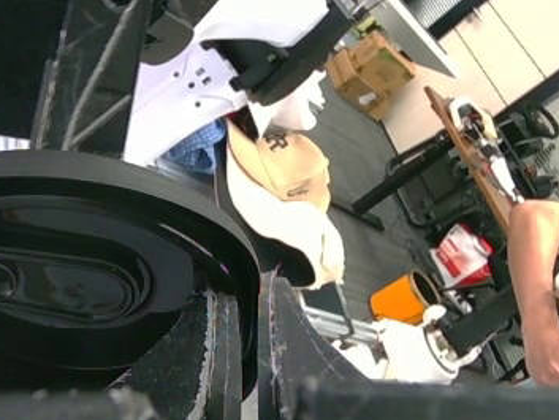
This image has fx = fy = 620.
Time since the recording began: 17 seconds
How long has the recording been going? The recording has been going for 17 seconds.
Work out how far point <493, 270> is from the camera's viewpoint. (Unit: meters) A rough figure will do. 3.7 meters
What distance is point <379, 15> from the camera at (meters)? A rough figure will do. 1.1 meters
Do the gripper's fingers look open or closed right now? Nearly closed
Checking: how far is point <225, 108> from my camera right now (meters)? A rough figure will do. 0.6 meters
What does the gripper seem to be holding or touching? A glossy black rounded object
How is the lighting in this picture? The scene is brightly lit, with some pale areas looking washed out.
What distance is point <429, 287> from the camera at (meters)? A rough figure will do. 3.2 meters
